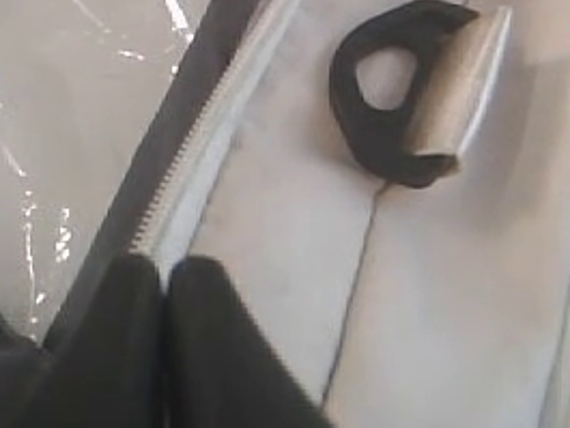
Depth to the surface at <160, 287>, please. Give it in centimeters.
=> Roughly 10.8 cm from the viewpoint.
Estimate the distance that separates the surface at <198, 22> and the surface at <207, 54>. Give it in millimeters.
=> Straight line: 14 mm.
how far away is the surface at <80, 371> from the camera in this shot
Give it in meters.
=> Somewhere near 0.091 m.
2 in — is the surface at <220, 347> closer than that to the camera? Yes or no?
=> No
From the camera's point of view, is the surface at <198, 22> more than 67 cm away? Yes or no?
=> No
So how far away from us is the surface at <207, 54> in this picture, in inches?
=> 14.4 in or so.
